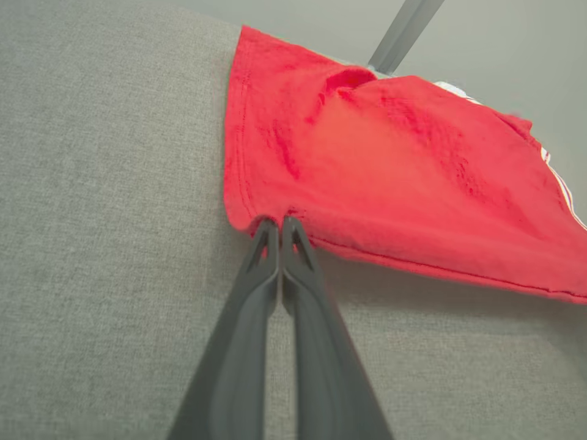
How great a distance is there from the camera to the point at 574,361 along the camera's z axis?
259mm

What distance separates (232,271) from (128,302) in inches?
2.39

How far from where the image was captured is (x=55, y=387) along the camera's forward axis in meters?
0.130

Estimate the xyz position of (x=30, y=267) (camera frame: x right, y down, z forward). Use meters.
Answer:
(-0.140, 0.026, 0.145)

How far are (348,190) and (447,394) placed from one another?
155mm

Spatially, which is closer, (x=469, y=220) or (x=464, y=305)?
(x=464, y=305)

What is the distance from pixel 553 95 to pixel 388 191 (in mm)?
865

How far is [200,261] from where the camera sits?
180 mm

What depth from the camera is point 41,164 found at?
17.2 cm

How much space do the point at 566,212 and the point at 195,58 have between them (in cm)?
41.8

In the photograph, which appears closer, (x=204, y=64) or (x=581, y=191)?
(x=204, y=64)

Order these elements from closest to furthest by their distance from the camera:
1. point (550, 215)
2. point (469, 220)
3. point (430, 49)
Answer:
1. point (469, 220)
2. point (550, 215)
3. point (430, 49)

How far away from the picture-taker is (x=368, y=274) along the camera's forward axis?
21.9 cm

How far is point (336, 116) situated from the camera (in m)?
0.291

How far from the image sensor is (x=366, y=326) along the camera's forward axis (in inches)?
7.93

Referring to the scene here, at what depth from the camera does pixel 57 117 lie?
0.191 metres

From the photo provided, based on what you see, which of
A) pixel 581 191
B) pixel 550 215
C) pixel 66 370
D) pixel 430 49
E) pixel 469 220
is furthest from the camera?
pixel 430 49

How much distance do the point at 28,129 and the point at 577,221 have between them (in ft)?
1.758

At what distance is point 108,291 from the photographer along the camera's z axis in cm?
15.4

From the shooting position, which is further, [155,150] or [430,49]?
[430,49]

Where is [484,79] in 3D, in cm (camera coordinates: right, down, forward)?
(47.3, -35.0, 75.2)

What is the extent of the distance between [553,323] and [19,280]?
0.391 meters

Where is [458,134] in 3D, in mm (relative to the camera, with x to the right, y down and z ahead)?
(175, -91, 325)
